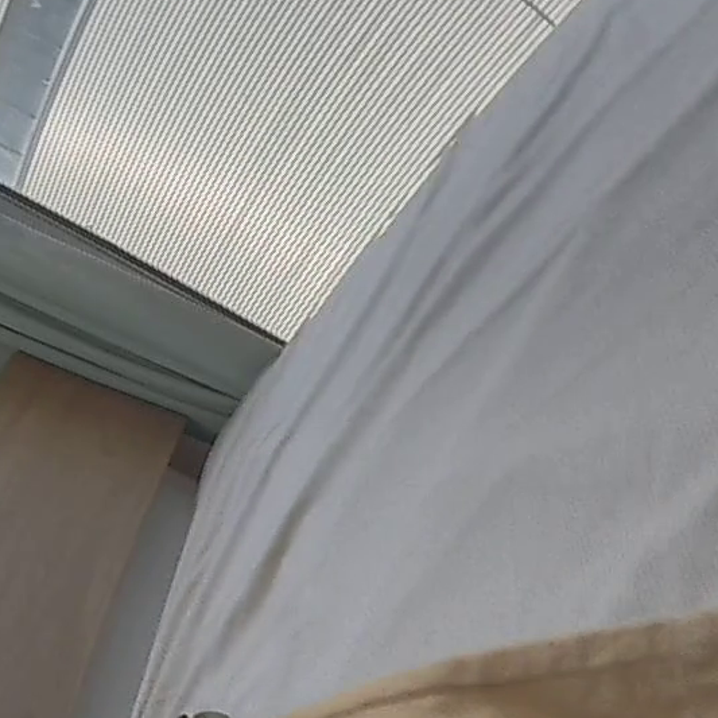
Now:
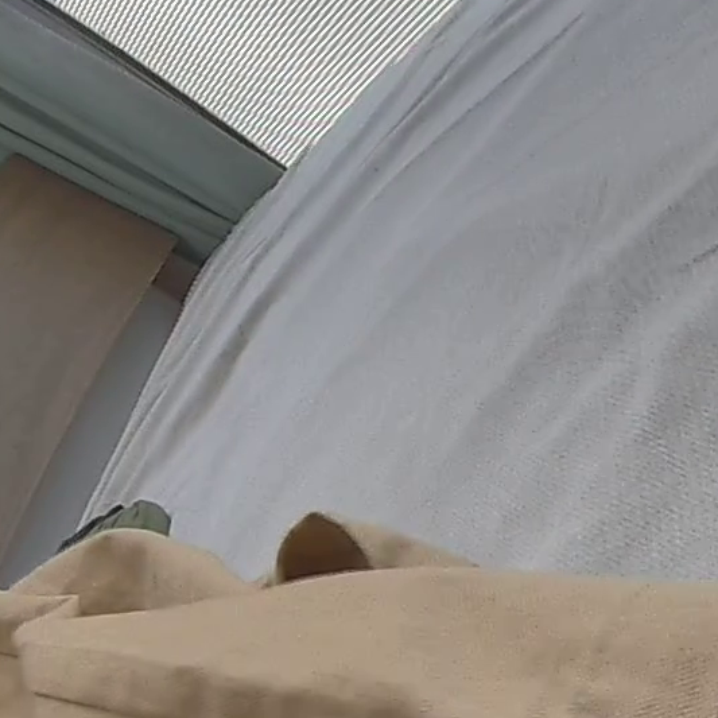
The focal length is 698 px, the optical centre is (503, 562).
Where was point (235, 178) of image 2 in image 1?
[234, 356]
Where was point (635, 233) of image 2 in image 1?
[693, 508]
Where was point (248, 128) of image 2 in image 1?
[241, 305]
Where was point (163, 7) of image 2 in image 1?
[145, 199]
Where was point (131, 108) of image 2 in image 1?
[127, 300]
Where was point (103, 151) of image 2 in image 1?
[104, 343]
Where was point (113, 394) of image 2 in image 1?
[143, 579]
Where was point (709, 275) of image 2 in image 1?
out of view
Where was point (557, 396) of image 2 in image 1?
hidden
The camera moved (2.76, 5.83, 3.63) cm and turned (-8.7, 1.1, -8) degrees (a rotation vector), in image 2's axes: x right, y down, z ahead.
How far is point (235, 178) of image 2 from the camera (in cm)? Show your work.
Same point in image 1: (234, 356)
Lens distortion: too large to triangulate
Depth ≈ 117.0 cm
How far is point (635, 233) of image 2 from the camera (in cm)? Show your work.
Same point in image 1: (693, 508)
Lens distortion: too large to triangulate
Depth ≈ 21.3 cm
